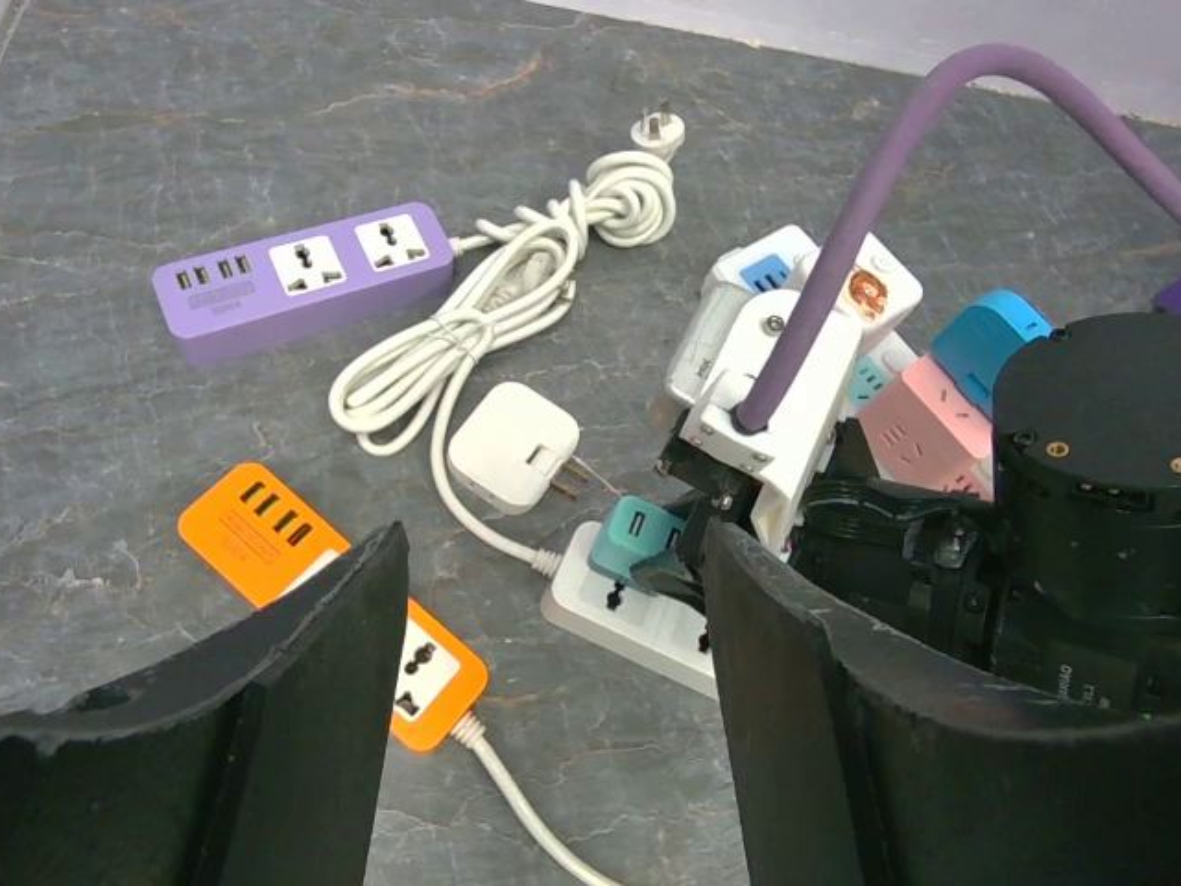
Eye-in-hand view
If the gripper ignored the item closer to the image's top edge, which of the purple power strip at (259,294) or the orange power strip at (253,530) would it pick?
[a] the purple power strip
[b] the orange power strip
[b] the orange power strip
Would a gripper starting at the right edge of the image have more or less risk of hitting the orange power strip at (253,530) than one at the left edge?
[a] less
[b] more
[a] less
